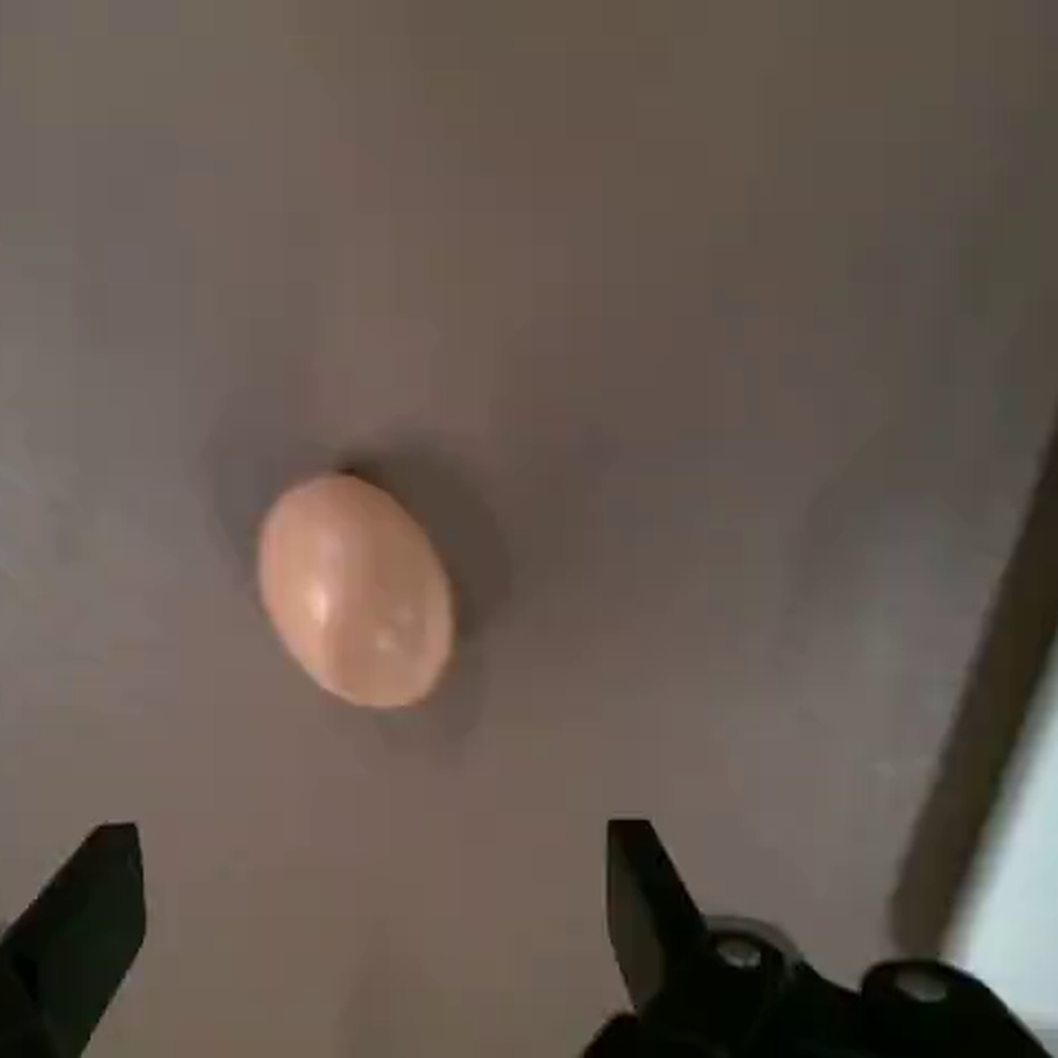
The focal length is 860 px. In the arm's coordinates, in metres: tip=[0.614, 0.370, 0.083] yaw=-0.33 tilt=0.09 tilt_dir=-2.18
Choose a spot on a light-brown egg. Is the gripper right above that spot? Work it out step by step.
Light-brown egg: pixel (353, 585)
Where the gripper would land: (398, 715)
Error right in the image ≈ -0.009 m
Error up in the image ≈ 0.034 m
Image right, in the arm's axes = (cos(yaw), sin(yaw)) = (cos(-0.33), sin(-0.33)) = (0.946, -0.324)
Image up, in the arm's axes = (-sin(yaw), cos(yaw)) = (0.324, 0.946)
Move = error right × image right + error up × image up = -0.009 × (0.946, -0.324) + 0.034 × (0.324, 0.946) = (0.003, 0.035) m
Target = tip + move = (0.614, 0.370) + (0.003, 0.035) = (0.617, 0.405) m
Distance to move = √(0.003² + 0.035²) = 0.035 m
Lined up (within 0.02 m)? 0.035 ≥ 0.02, so no
